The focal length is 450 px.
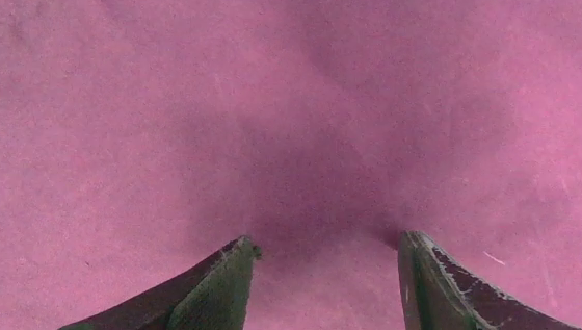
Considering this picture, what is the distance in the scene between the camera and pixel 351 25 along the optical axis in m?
0.138

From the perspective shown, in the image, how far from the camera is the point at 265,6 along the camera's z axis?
0.138m

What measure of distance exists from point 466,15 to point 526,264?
0.300ft

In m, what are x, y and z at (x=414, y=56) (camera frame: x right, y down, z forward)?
(0.040, -0.035, 0.139)

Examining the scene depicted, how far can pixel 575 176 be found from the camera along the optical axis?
145mm

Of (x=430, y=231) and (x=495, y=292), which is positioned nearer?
(x=495, y=292)

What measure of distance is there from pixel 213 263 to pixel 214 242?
0.041 meters

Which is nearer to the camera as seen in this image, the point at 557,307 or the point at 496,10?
the point at 496,10

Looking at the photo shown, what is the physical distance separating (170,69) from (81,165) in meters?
0.042

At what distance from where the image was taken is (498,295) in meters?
0.087

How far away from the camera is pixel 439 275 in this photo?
98 millimetres

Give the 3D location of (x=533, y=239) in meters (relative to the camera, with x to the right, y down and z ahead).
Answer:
(0.088, 0.027, 0.151)

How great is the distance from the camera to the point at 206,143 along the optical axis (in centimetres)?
14.8

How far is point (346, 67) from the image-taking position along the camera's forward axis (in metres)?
0.141

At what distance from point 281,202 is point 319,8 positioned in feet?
0.207

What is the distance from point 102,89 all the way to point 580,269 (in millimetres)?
176

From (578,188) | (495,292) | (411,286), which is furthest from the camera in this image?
(578,188)

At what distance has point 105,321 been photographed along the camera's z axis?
82 millimetres

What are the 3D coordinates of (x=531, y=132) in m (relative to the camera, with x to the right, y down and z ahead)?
(0.082, -0.011, 0.143)

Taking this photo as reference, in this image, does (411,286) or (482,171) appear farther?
(482,171)

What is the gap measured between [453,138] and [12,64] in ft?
0.453

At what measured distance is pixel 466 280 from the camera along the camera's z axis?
9.5 centimetres

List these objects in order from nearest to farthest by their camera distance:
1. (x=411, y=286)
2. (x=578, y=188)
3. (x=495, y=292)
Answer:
(x=495, y=292), (x=411, y=286), (x=578, y=188)
